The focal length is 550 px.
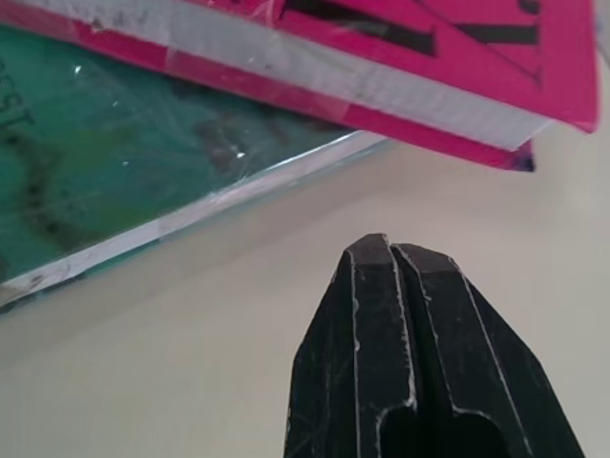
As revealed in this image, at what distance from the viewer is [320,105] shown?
0.479 ft

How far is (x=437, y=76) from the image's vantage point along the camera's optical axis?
0.128 m

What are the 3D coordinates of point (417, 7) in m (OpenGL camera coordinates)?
(0.028, 0.056, -0.132)

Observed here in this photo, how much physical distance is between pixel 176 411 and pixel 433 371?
4.20 inches

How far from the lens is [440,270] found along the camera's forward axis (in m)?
0.077

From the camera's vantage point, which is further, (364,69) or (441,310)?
(364,69)

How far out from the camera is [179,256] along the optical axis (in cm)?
16.1

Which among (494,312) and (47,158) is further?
(47,158)

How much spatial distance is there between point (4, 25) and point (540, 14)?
0.140 m

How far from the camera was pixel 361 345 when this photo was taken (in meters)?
0.066

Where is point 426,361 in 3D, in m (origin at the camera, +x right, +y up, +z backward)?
(0.015, -0.016, -0.065)

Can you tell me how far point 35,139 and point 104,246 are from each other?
0.032 m

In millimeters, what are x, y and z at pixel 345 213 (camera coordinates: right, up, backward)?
(13, 5, -172)

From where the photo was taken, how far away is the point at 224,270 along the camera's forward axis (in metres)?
0.163

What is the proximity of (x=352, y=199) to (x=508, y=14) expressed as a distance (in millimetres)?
71

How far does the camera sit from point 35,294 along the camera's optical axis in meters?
0.153

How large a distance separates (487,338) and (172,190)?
101mm

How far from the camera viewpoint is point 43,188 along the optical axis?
0.454ft

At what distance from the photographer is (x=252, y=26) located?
12.4 cm

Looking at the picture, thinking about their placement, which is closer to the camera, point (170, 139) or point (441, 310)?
point (441, 310)

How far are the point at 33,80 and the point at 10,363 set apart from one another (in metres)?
0.074
